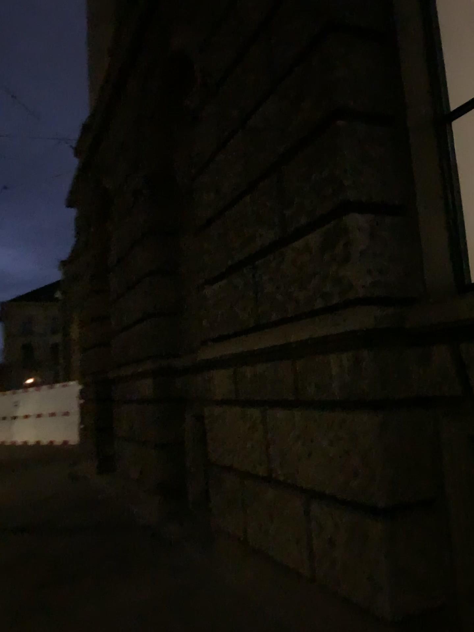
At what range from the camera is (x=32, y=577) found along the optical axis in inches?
169

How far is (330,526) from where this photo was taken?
113 inches

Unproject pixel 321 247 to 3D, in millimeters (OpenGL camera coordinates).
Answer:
(483, 354, -3000)

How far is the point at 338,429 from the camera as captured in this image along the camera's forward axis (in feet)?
9.23

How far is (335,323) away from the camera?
9.49ft

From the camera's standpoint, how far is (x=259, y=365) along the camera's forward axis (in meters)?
3.55

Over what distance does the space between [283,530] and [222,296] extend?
1.77 metres

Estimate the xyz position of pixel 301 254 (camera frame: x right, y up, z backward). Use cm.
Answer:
(39, 33, -316)

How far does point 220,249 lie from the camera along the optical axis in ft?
13.8

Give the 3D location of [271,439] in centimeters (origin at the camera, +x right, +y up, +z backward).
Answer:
(23, -86, -347)

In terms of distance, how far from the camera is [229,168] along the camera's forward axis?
4059mm

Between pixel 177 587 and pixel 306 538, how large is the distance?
1400 mm

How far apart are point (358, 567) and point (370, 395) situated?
854mm

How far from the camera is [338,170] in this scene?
2.88 meters

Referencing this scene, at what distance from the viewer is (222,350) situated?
4113mm

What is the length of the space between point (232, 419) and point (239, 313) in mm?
827
